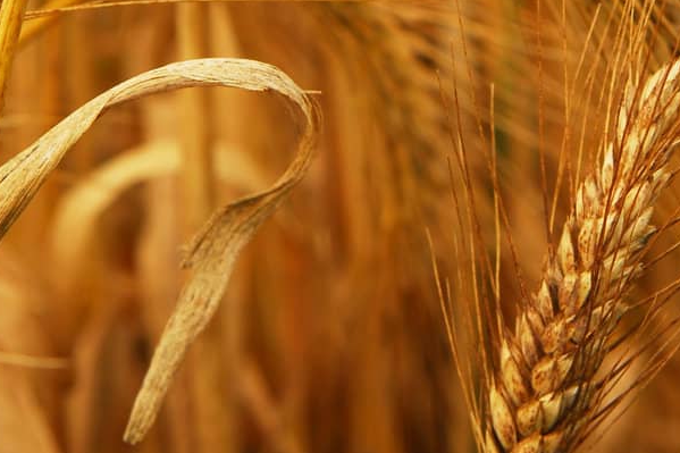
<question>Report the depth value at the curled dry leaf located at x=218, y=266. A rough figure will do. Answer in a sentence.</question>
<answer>It's about 27 cm away.</answer>
